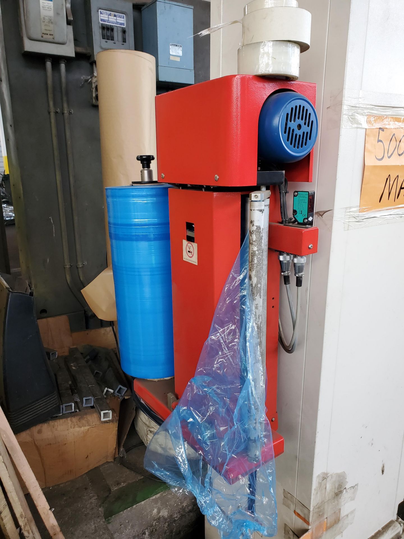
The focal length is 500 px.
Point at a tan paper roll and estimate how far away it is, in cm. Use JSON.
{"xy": [121, 141], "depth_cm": 197.5}
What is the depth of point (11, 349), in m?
1.722
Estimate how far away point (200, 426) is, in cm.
117.6
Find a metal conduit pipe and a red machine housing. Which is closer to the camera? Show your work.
Metal conduit pipe: pixel (60, 187), depth ≈ 244.9 cm
Red machine housing: pixel (217, 215), depth ≈ 109.7 cm
Comparison: 109.7 < 244.9
Closer to the camera: red machine housing
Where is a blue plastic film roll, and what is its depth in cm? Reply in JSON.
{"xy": [142, 277], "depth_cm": 129.5}
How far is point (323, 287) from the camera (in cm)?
120.1
